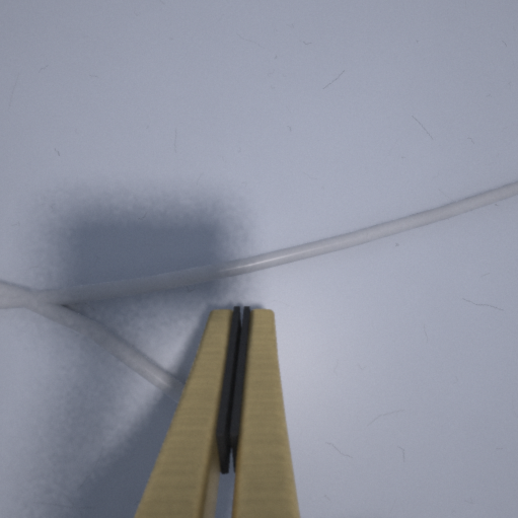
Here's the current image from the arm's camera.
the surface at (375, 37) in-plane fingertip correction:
Right by 4 centimeters, then up by 7 centimeters.
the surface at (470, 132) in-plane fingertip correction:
Right by 8 centimeters, then up by 4 centimeters.
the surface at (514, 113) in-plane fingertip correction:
Right by 9 centimeters, then up by 4 centimeters.
